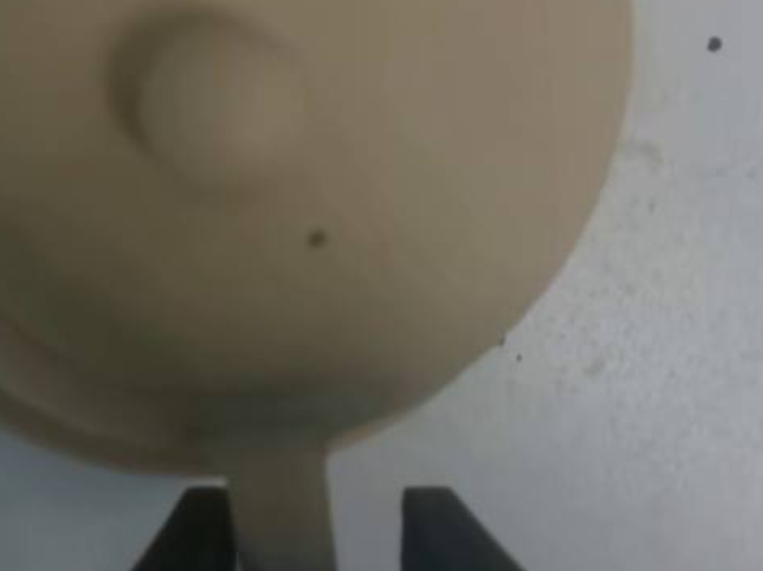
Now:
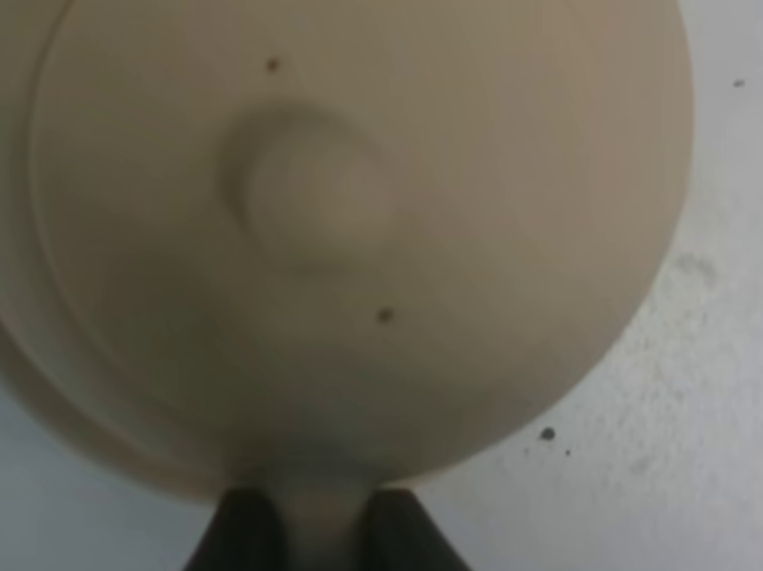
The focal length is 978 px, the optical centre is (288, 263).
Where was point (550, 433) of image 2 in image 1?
[500, 338]
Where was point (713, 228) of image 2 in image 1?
[655, 109]
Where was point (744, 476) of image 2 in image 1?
[702, 371]
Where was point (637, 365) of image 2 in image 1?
[586, 260]
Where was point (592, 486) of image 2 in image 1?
[548, 391]
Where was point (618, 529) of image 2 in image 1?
[577, 436]
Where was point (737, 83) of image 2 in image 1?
out of view
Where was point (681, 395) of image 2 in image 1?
[633, 290]
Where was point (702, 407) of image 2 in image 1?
[655, 300]
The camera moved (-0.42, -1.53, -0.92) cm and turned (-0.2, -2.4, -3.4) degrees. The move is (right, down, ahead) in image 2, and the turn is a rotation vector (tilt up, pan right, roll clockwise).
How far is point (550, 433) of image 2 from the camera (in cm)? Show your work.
Same point in image 1: (500, 338)
Lens distortion: small
Corrected for the turn = (500, 338) rotated by (0.2, 2.4, 3.4) degrees = (538, 349)
Parallax in y = 349 - 433 = -84 px
Pixels from centre = 349 - 263 = 86 px
Depth = (focal length * move down - pixels from centre * move ahead) / parallax = (978 * (-1.53) - 86 * (-0.92)) / (-84) = (-1496.34 - (-79.12)) / (-84) = -1417.22 / (-84) = 16.9 cm
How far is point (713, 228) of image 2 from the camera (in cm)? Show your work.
Same point in image 1: (655, 109)
Lens distortion: small
Corrected for the turn = (655, 109) rotated by (0.2, 2.4, 3.4) degrees = (712, 127)
Parallax in y = 127 - 228 = -101 px
Pixels from centre = 127 - 263 = -136 px
Depth = (focal length * move down - pixels from centre * move ahead) / parallax = (978 * (-1.53) - (-136) * (-0.92)) / (-101) = (-1496.34 - 125.12) / (-101) = -1621.46 / (-101) = 16.1 cm
